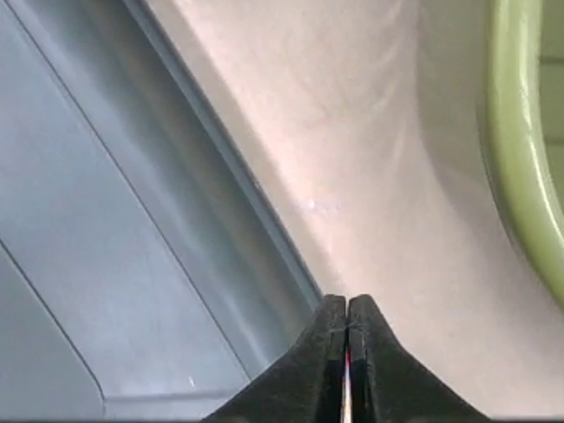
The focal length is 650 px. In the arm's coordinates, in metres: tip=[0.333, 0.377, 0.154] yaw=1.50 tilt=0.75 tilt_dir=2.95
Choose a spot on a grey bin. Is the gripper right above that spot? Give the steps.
Grey bin: pixel (48, 240)
Spot straight below the gripper: (313, 227)
Gap right in the picture ≈ -0.091 m
Gap up in the picture ≈ 0.006 m
Picture right, in the arm's axes = (cos(yaw), sin(yaw)) = (cos(1.50), sin(1.50)) = (0.071, 0.997)
Picture up, in the arm's axes = (-sin(yaw), cos(yaw)) = (-0.997, 0.071)
Move = gap right * picture right + gap up * picture up = -0.091 * (0.071, 0.997) + 0.006 * (-0.997, 0.071) = (-0.012, -0.090) m
Goal = tip + move = (0.333, 0.377) + (-0.012, -0.090) = (0.321, 0.287) m
Distance to move = sqrt((-0.012)^2 + (-0.090)^2) = 0.091 m
Lined up (within 0.02 m)? 0.091 >= 0.02, so no
